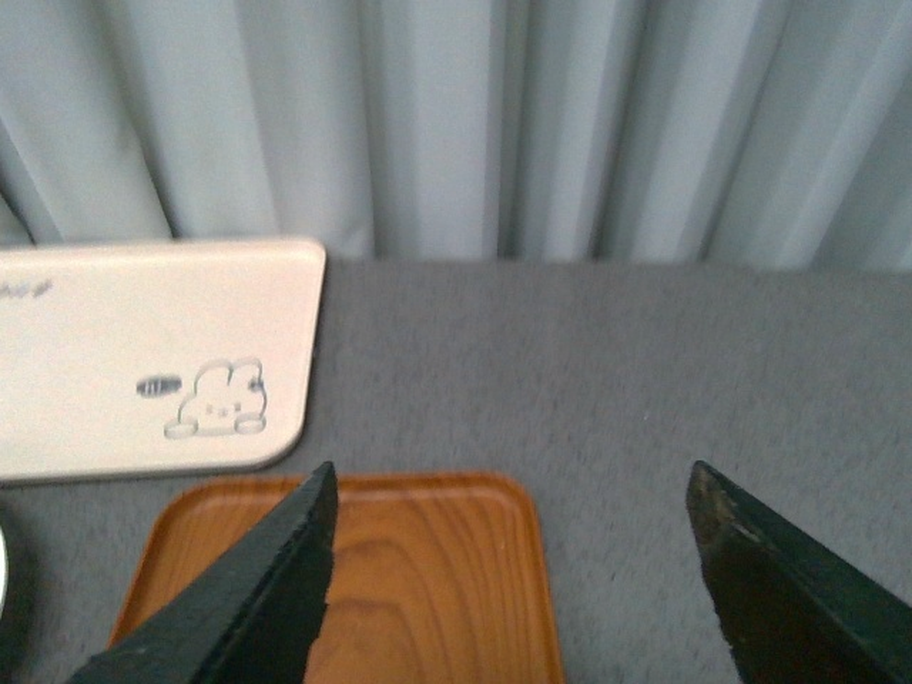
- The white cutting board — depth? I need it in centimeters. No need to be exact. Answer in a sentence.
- The camera's distance to the white cutting board comes out to 44cm.
